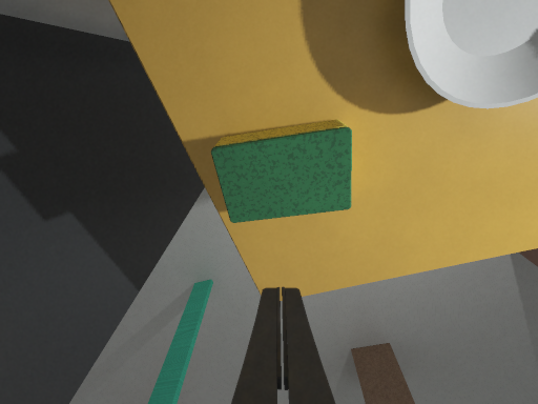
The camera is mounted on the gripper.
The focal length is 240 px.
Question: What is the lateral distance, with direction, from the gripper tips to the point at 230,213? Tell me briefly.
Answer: Looks like 0.040 m to the left.

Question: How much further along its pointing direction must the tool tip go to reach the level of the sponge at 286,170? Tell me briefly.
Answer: Around 0.098 m to go.

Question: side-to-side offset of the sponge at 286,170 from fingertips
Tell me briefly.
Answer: Approximately 0.005 m to the right.

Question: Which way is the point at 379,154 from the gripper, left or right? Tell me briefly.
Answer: My answer: right.

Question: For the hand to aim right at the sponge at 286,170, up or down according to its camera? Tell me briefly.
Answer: Needs to go up.

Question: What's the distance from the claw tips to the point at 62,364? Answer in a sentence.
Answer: The point at 62,364 is 0.369 m away.

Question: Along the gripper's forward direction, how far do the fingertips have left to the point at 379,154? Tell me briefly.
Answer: Approximately 0.135 m.

